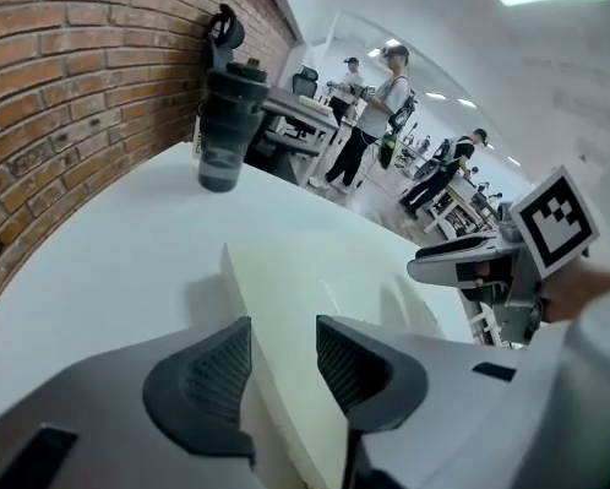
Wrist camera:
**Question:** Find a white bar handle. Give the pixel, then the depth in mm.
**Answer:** There isn't a white bar handle in this view.

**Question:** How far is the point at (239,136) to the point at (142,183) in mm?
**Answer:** 174 millimeters.

